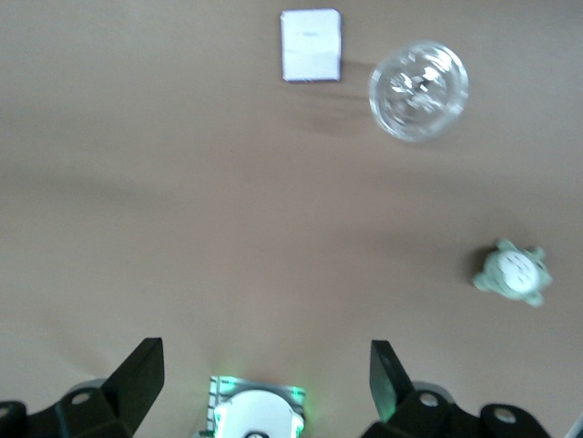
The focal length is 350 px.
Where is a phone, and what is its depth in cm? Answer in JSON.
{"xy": [311, 45], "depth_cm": 46.7}
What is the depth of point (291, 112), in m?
0.52
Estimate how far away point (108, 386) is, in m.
0.11
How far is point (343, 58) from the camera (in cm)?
48.7
